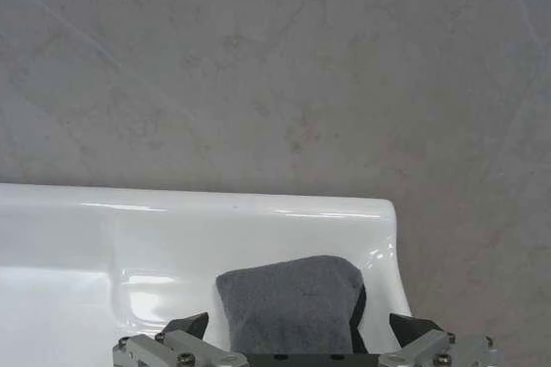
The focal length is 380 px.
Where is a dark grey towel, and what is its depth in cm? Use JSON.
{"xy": [301, 305], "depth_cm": 24.1}
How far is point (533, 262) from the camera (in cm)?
38.5
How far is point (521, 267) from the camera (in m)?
0.391
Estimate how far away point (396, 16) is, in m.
0.222
